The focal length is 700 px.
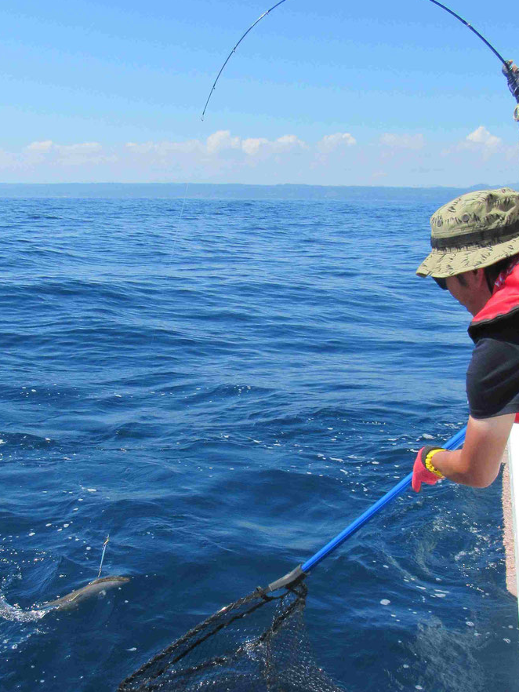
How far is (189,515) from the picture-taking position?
19.6 feet

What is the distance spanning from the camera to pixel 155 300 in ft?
52.1

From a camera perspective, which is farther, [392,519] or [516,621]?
[392,519]

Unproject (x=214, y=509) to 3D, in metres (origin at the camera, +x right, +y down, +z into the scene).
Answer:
(-0.39, 1.42, 6.09)

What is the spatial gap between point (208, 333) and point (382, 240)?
2306 centimetres

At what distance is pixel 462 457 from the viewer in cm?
252

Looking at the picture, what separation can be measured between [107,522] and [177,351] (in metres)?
5.55

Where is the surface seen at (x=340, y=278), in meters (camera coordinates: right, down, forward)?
(2.32, -1.92, 19.97)

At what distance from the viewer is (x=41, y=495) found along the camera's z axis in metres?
6.16

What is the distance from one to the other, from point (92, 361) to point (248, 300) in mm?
6229

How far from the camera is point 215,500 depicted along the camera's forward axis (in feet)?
20.4

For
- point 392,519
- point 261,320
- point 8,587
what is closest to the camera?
point 8,587

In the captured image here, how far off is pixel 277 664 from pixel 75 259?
771 inches

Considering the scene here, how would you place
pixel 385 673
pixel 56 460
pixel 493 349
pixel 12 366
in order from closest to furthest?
pixel 493 349 < pixel 385 673 < pixel 56 460 < pixel 12 366

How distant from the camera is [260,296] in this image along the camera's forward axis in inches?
661

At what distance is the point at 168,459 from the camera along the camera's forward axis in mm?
6986

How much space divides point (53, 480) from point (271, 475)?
78.8 inches

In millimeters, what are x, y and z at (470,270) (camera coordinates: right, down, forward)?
(697, -250, 2291)

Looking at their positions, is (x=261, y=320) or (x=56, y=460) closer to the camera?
(x=56, y=460)

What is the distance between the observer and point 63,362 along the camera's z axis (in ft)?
34.0

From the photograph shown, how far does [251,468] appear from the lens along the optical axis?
6791 mm

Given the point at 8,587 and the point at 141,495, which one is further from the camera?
the point at 141,495

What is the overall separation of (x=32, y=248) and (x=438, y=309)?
14.6 meters
